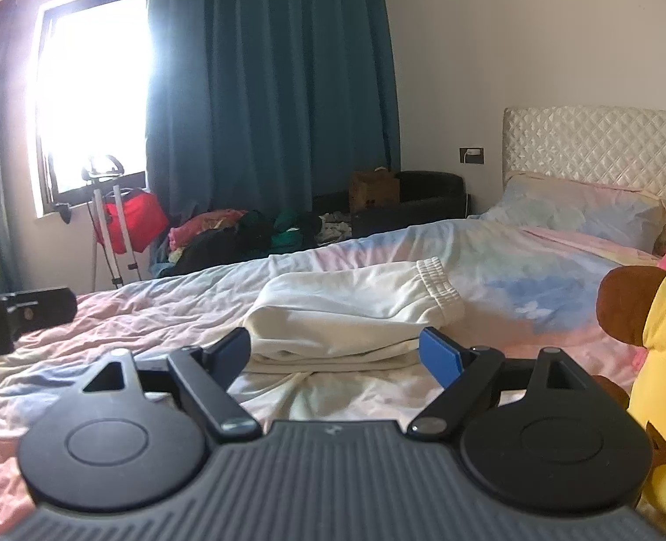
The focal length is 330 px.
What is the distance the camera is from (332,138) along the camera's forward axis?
6.464ft

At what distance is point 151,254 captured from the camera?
1519 millimetres

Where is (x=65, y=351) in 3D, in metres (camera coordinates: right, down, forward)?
(-0.544, 0.173, 0.484)

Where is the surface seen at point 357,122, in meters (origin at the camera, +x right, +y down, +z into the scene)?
(0.160, -0.984, 2.019)

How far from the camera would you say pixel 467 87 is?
1.511 m

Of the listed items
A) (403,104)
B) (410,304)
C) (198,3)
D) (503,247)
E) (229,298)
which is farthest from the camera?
(403,104)

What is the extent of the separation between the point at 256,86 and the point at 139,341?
164.9 cm

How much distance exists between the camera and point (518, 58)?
115.5 cm

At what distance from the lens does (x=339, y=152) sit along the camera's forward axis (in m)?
2.022

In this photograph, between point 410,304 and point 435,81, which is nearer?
point 410,304

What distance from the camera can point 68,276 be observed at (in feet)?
4.963

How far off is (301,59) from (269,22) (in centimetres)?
33.5

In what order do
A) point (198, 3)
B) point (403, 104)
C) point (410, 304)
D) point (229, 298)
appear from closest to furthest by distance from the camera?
point (410, 304)
point (229, 298)
point (198, 3)
point (403, 104)

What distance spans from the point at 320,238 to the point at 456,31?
1.459 meters

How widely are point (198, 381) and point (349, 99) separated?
220.3 cm

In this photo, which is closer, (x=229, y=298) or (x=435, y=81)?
(x=229, y=298)

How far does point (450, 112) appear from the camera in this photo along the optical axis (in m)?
1.695

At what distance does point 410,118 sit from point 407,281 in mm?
1860

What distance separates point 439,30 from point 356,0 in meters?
0.686

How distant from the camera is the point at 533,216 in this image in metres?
0.977

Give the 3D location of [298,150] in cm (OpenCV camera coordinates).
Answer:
(-21.1, -72.4, 188.0)

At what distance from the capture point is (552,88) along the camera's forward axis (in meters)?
1.066

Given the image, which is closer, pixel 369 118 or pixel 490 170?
pixel 490 170
